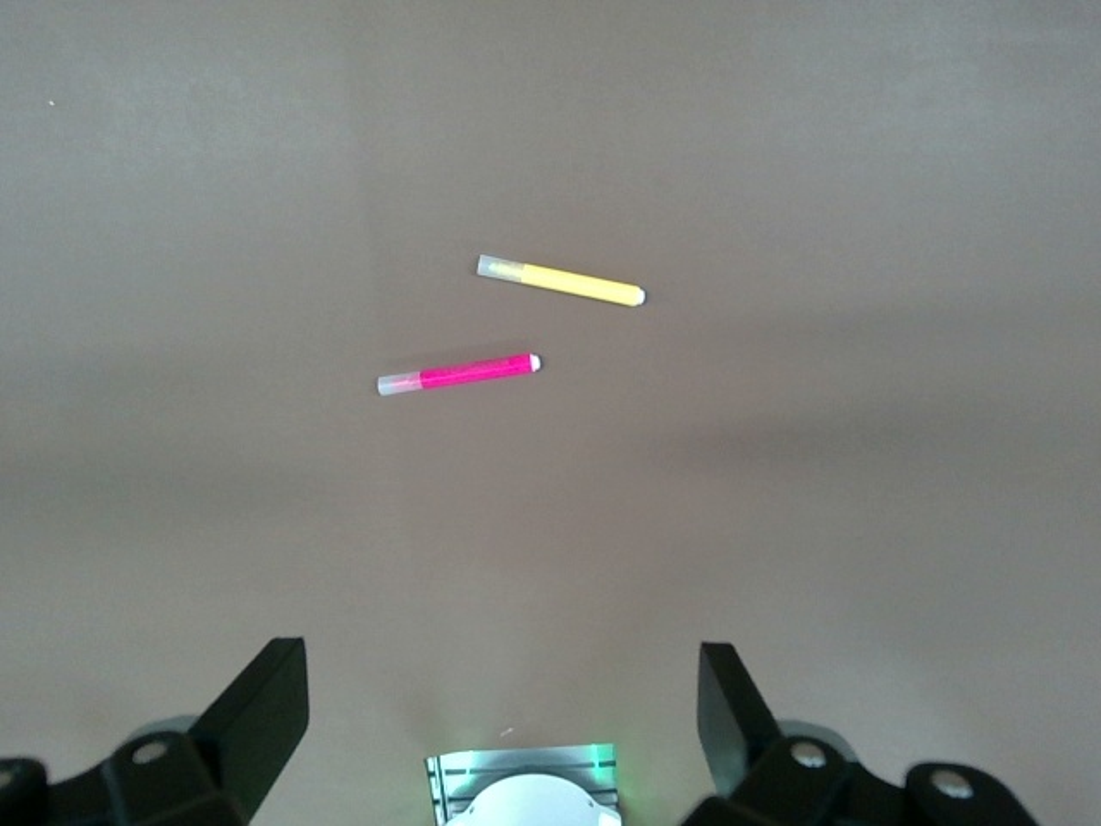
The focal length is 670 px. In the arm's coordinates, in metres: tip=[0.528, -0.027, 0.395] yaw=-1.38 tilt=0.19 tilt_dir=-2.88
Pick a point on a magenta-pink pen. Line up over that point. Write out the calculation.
Magenta-pink pen: pixel (513, 365)
Going straight down, the gripper lands at: (529, 344)
Offset right in the image ≈ -0.014 m
Offset up in the image ≈ -0.018 m
Image right, in the arm's axes = (cos(yaw), sin(yaw)) = (cos(-1.38), sin(-1.38)) = (0.190, -0.982)
Image up, in the arm's axes = (-sin(yaw), cos(yaw)) = (0.982, 0.190)
Move = offset right × image right + offset up × image up = -0.014 × (0.190, -0.982) + (-0.018) × (0.982, 0.190) = (-0.020, 0.010) m
Goal = tip + move = (0.528, -0.027) + (-0.020, 0.010) = (0.508, -0.017) m
Distance to move = √((-0.020)² + 0.010²) = 0.022 m
Lined up already (within 0.02 m)? 0.022 ≥ 0.02, so no
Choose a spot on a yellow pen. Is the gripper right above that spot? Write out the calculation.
Yellow pen: pixel (494, 267)
Going straight down, the gripper lands at: (529, 344)
Offset right in the image ≈ -0.026 m
Offset up in the image ≈ 0.062 m
Image right, in the arm's axes = (cos(yaw), sin(yaw)) = (cos(-1.38), sin(-1.38)) = (0.190, -0.982)
Image up, in the arm's axes = (-sin(yaw), cos(yaw)) = (0.982, 0.190)
Move = offset right × image right + offset up × image up = -0.026 × (0.190, -0.982) + 0.062 × (0.982, 0.190) = (0.056, 0.037) m
Goal = tip + move = (0.528, -0.027) + (0.056, 0.037) = (0.584, 0.010) m
Distance to move = √(0.056² + 0.037²) = 0.067 m
Lined up (within 0.02 m)? 0.067 ≥ 0.02, so no
